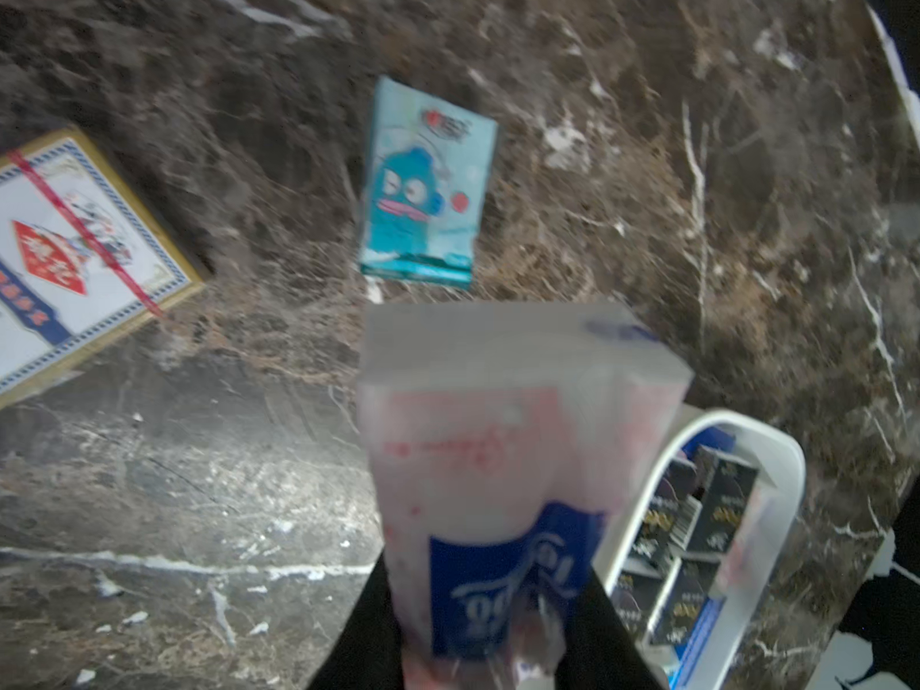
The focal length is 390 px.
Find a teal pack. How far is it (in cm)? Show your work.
Location: (426, 184)
Edges: (365, 174), (485, 191)
Apparent size = sqrt((485 - 365)**2 + (191 - 174)**2) = 121 px
True size ~ 5.2 cm
Depth = focal length * true size / apparent size = 390 * 5.2 / 121 = 16.8 cm
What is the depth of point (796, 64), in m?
0.277
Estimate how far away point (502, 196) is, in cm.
21.0
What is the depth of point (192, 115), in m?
0.151
